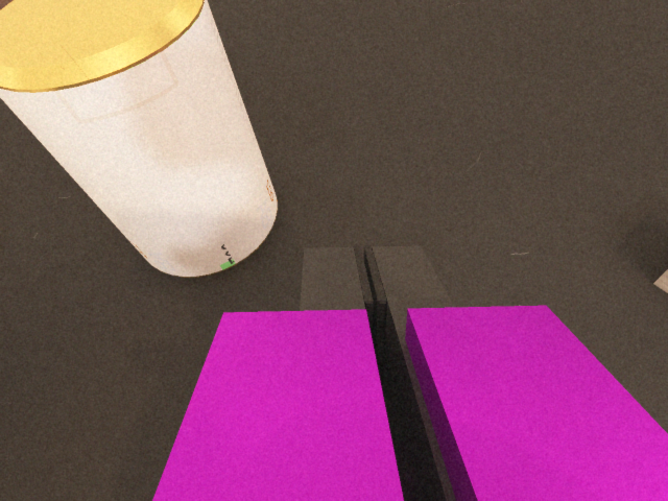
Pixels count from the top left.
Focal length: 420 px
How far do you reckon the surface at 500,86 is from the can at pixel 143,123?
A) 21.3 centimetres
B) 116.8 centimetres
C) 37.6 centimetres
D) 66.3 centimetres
A)
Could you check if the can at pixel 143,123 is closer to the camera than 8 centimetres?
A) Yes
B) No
B)
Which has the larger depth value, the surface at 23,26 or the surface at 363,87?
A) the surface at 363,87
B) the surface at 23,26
A)
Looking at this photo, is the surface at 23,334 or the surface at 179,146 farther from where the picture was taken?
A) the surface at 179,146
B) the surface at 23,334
B)
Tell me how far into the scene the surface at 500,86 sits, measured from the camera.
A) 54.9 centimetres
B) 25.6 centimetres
B)
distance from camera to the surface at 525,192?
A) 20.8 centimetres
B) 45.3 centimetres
A)
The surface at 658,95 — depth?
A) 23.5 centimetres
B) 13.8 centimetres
A)
